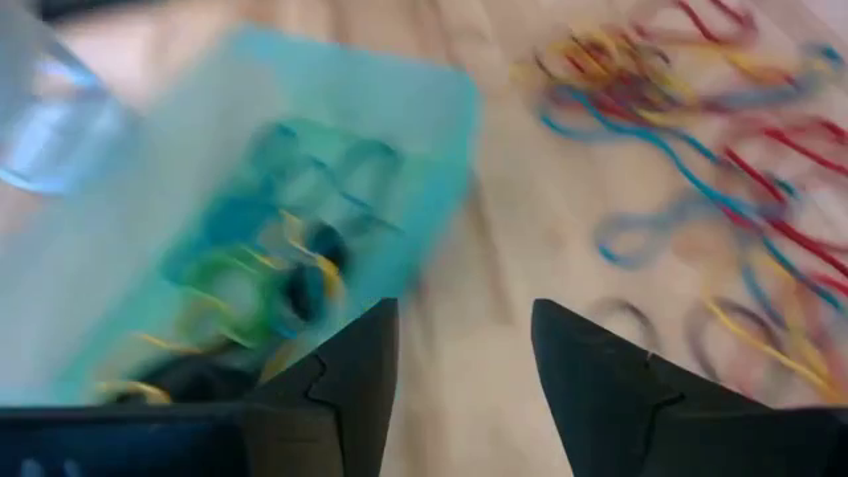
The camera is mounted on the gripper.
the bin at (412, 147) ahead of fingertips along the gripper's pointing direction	8in
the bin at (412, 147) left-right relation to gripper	left
